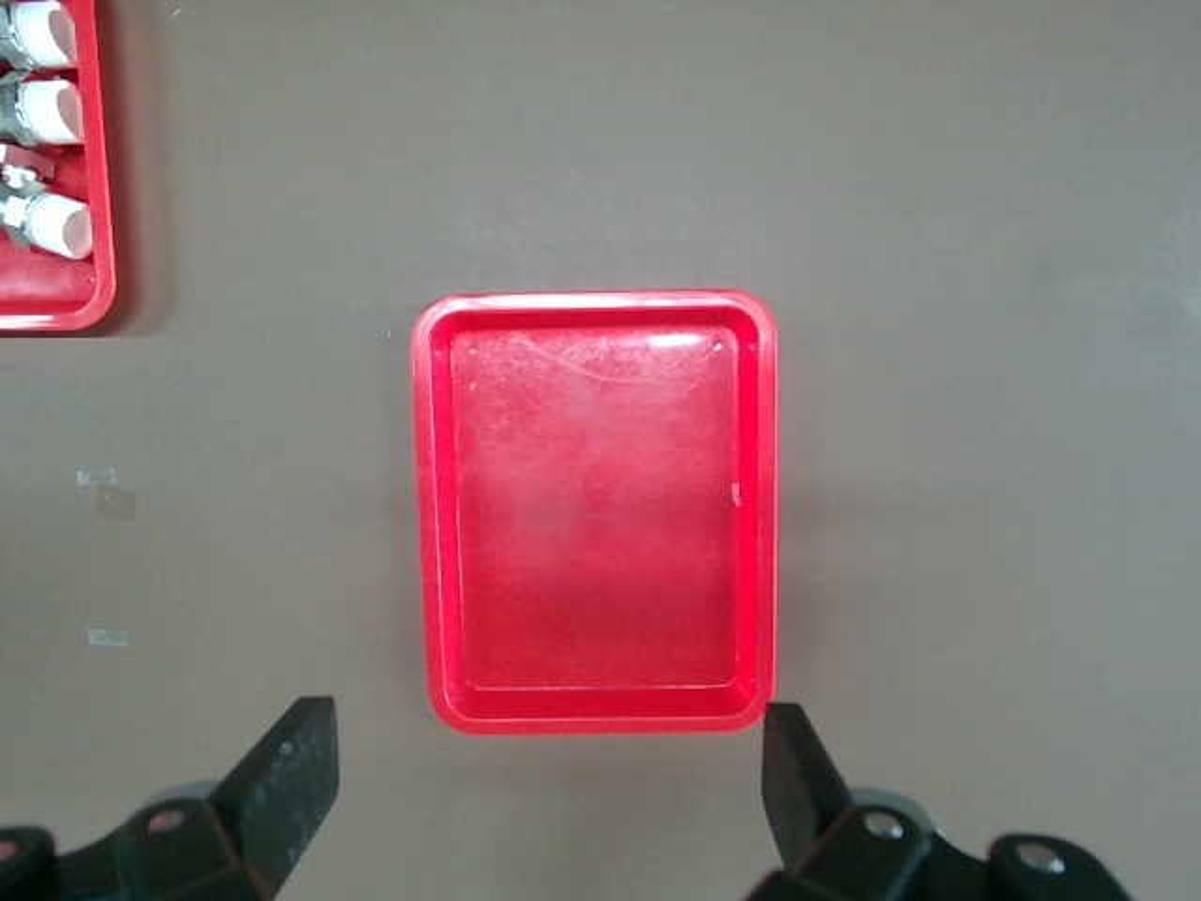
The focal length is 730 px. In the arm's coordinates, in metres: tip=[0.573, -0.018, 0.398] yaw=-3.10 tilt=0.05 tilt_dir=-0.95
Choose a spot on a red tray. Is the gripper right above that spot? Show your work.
Red tray: at (597, 427)
Where the gripper would land: (599, 490)
Error right in the picture ≈ -0.001 m
Error up in the picture ≈ 0.049 m
Picture right, in the arm's axes = (cos(yaw), sin(yaw)) = (cos(-3.10), sin(-3.10)) = (-0.999, -0.042)
Picture up, in the arm's axes = (-sin(yaw), cos(yaw)) = (0.042, -0.999)
Move = error right * picture right + error up * picture up = -0.001 * (-0.999, -0.042) + 0.049 * (0.042, -0.999) = (0.003, -0.049) m
Goal = tip + move = (0.573, -0.018) + (0.003, -0.049) = (0.576, -0.067) m
Length of the move = sqrt(0.003^2 + (-0.049)^2) = 0.049 m
Lined up (within 0.02 m)? 0.049 >= 0.02, so no
